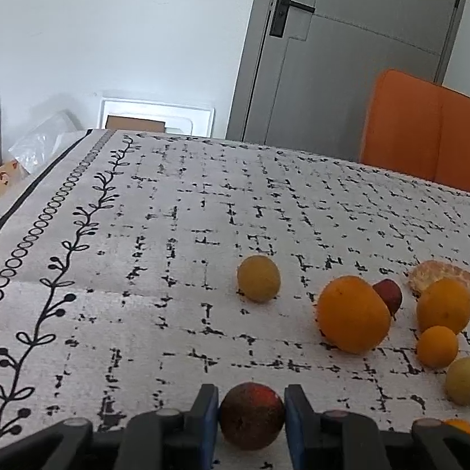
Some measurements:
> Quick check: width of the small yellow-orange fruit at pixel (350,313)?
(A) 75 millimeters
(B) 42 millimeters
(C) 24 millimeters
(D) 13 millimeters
B
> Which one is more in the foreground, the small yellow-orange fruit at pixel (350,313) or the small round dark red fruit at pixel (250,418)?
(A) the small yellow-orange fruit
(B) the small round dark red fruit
B
